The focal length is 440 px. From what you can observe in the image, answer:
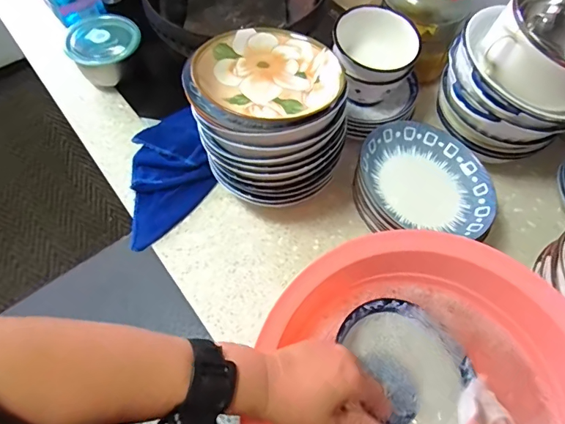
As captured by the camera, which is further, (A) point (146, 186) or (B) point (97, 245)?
(B) point (97, 245)

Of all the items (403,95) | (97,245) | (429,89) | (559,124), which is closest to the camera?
(559,124)

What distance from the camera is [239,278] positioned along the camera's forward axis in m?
0.574

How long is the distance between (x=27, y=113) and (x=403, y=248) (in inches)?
60.89

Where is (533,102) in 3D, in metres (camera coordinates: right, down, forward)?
(0.322, -0.140, 0.541)

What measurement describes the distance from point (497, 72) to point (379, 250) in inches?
11.31

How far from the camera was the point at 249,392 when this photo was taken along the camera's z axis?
344 mm

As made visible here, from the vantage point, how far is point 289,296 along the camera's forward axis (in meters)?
0.440

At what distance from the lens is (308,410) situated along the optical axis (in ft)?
1.163

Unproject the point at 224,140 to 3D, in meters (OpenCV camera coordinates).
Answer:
(-0.064, -0.080, 0.487)

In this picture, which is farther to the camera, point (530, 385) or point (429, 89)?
point (429, 89)

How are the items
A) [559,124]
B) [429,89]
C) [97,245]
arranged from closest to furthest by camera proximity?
[559,124] → [429,89] → [97,245]

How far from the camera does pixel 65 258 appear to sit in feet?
4.604

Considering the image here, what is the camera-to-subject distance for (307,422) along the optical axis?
1.164ft

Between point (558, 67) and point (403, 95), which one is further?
point (403, 95)

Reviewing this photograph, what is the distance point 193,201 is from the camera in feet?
2.062

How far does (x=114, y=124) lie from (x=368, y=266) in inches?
18.25

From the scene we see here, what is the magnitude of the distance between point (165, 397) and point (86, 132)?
498 millimetres

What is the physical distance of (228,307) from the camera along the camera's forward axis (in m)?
0.559

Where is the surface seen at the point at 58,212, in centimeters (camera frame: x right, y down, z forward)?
(-73.6, -0.2, 146.8)

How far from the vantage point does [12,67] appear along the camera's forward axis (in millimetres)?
1616

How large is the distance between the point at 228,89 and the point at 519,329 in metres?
0.427

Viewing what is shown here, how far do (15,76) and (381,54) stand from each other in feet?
4.824
